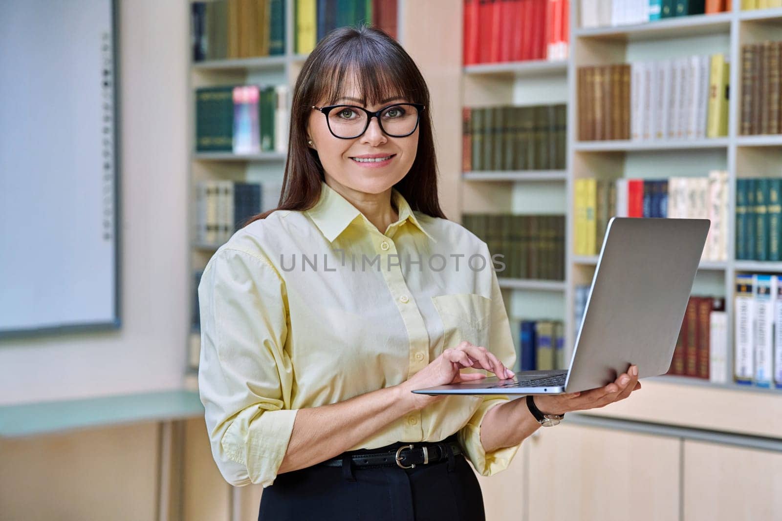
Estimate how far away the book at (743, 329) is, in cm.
270.1
